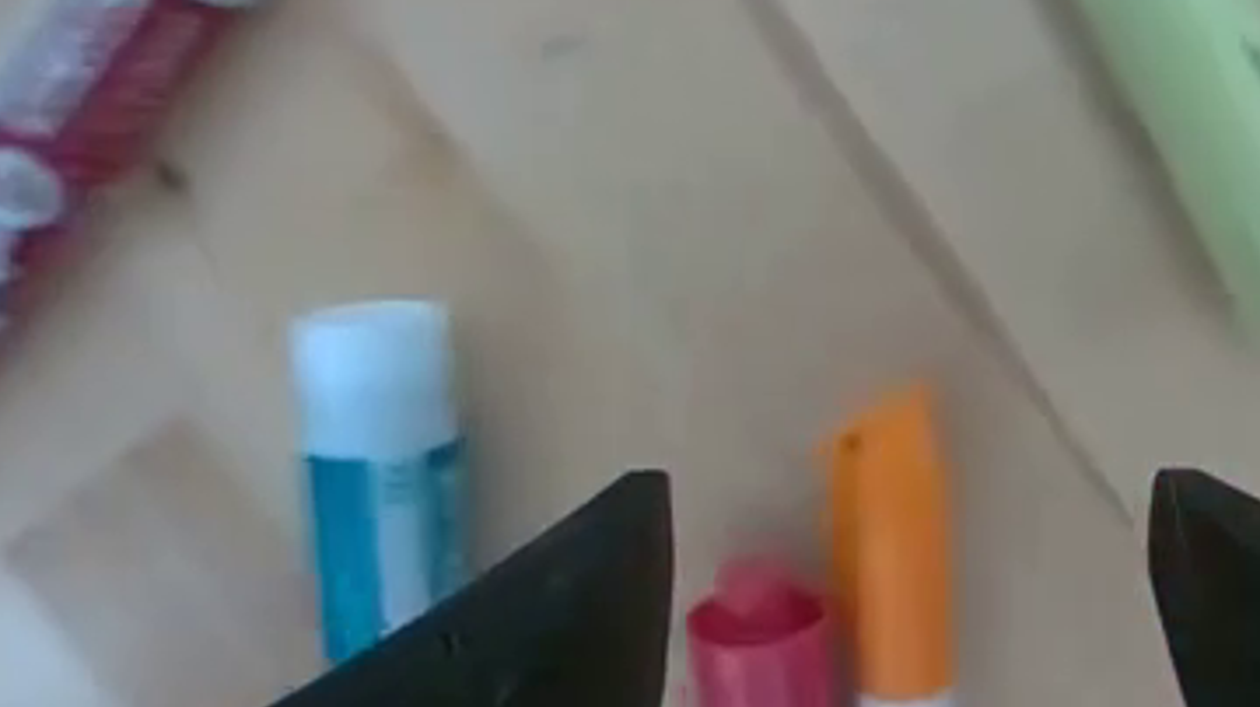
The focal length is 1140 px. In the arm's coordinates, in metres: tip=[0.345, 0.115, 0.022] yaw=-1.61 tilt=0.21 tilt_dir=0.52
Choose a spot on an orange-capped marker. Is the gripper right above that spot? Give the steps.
Orange-capped marker: pixel (887, 470)
Spot straight below the gripper: (916, 429)
Error right in the picture ≈ -0.003 m
Error up in the picture ≈ -0.005 m
Picture right, in the arm's axes = (cos(yaw), sin(yaw)) = (cos(-1.61), sin(-1.61)) = (-0.039, -0.999)
Picture up, in the arm's axes = (-sin(yaw), cos(yaw)) = (0.999, -0.039)
Move = error right × picture right + error up × picture up = -0.003 × (-0.039, -0.999) + (-0.005) × (0.999, -0.039) = (-0.005, 0.003) m
Target = tip + move = (0.345, 0.115) + (-0.005, 0.003) = (0.340, 0.118) m
Length of the move = √((-0.005)² + 0.003²) = 0.006 m
Lined up (within 0.02 m)? 0.006 < 0.02, so yes
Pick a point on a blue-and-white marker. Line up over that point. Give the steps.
Blue-and-white marker: pixel (372, 362)
Spot straight below the gripper: (916, 429)
Error right in the picture ≈ -0.062 m
Error up in the picture ≈ 0.008 m
Picture right, in the arm's axes = (cos(yaw), sin(yaw)) = (cos(-1.61), sin(-1.61)) = (-0.039, -0.999)
Picture up, in the arm's axes = (-sin(yaw), cos(yaw)) = (0.999, -0.039)
Move = error right × picture right + error up × picture up = -0.062 × (-0.039, -0.999) + 0.008 × (0.999, -0.039) = (0.010, 0.062) m
Target = tip + move = (0.345, 0.115) + (0.010, 0.062) = (0.355, 0.177) m
Length of the move = √(0.010² + 0.062²) = 0.063 m
Lined up before moving (within 0.02 m)? 0.063 ≥ 0.02, so no
